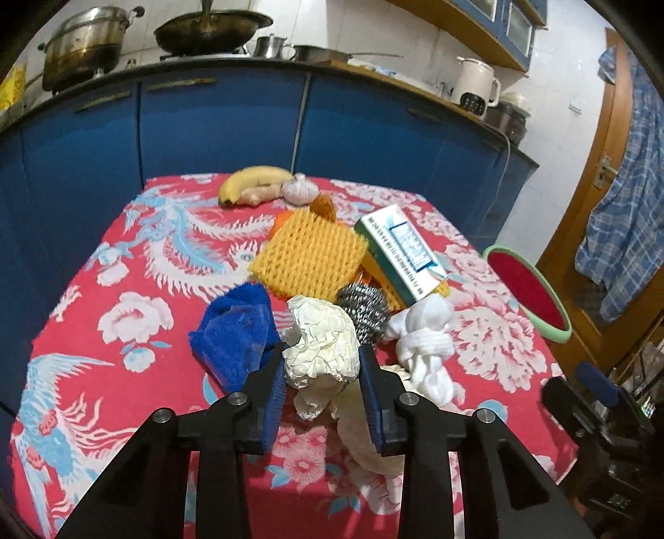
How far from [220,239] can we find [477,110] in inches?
42.17

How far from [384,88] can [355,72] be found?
0.106m

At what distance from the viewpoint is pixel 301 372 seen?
0.324ft

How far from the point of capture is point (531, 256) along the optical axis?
1.068 m

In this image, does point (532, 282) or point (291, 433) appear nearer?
point (291, 433)

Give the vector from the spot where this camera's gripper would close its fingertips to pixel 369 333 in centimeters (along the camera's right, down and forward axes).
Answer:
(3.0, -0.1, 4.1)

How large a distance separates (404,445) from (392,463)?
0.206 feet

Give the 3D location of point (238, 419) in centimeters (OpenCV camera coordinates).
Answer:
(-2.7, 4.1, 6.7)

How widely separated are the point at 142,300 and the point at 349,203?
33.4cm

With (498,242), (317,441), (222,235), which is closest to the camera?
(317,441)

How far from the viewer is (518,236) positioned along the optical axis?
1119 mm

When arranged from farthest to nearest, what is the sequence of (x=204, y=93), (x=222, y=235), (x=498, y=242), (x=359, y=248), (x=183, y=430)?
(x=498, y=242) > (x=204, y=93) > (x=222, y=235) > (x=359, y=248) > (x=183, y=430)

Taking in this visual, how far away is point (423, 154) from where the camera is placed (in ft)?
2.291

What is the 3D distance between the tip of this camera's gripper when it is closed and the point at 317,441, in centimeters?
6.3

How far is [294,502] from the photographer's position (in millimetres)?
103

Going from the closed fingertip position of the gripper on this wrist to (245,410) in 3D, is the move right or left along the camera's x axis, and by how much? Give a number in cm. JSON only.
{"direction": "left", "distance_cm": 2.5}

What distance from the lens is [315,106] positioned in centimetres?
50.1

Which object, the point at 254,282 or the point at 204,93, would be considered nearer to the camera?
the point at 254,282

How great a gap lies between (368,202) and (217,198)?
0.252 metres

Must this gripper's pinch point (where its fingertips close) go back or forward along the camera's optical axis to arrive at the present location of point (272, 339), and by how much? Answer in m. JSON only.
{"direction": "forward", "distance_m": 0.021}

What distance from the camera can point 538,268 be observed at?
3.305 ft

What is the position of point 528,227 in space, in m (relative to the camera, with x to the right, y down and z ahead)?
(1.101, -0.309, 1.049)

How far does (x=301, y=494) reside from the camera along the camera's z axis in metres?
0.108

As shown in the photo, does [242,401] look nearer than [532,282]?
Yes

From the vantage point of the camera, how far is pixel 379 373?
92mm

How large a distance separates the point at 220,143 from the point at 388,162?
0.466m

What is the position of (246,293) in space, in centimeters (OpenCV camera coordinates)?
(-5.9, 0.7, 18.4)
